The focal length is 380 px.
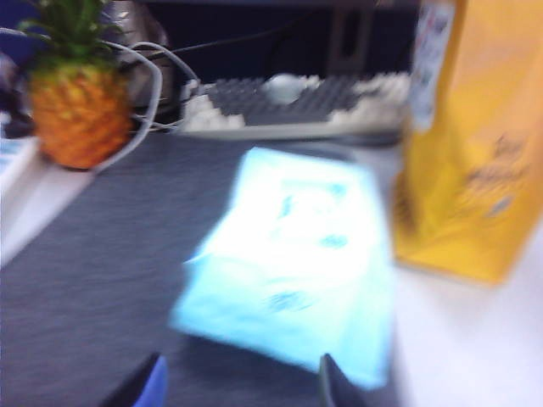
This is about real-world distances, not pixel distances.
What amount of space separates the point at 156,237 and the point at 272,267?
0.443 ft

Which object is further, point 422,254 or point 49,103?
point 49,103

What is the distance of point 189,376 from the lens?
228 mm

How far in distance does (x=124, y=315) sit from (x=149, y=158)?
0.220 metres

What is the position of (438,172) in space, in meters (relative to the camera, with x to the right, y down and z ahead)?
(0.117, -0.023, 0.282)

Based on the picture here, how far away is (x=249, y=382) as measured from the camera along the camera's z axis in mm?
227

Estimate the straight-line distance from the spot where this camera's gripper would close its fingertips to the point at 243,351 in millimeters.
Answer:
159

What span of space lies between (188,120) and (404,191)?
0.302 metres

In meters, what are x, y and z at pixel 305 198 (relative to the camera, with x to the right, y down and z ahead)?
(0.021, -0.004, 0.302)

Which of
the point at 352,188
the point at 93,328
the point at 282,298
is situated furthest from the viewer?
the point at 352,188

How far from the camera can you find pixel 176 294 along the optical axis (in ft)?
0.914

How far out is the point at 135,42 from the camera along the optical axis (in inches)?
18.92

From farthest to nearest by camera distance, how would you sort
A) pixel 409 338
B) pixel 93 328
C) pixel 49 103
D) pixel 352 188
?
pixel 49 103, pixel 352 188, pixel 409 338, pixel 93 328

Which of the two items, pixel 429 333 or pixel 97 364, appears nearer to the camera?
pixel 97 364

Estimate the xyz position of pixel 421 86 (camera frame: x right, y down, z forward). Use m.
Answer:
(0.112, -0.092, 0.303)

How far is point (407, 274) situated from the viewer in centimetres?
33.6

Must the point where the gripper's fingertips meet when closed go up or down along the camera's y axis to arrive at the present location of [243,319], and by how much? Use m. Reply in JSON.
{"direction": "down", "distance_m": 0.026}

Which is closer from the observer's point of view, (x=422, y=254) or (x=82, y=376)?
(x=82, y=376)

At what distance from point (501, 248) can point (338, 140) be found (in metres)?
0.286

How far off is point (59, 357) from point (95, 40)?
0.319 m

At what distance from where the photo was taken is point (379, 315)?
218mm

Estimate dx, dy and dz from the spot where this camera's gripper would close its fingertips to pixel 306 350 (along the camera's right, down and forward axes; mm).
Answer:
(24, 41, 112)

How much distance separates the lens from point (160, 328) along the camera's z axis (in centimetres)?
25.4

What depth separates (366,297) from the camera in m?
0.224

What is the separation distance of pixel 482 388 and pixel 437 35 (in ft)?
0.801

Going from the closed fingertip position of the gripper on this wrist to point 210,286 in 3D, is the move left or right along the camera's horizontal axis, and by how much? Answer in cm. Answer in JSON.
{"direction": "left", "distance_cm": 3.0}

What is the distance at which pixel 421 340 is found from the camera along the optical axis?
0.280 meters
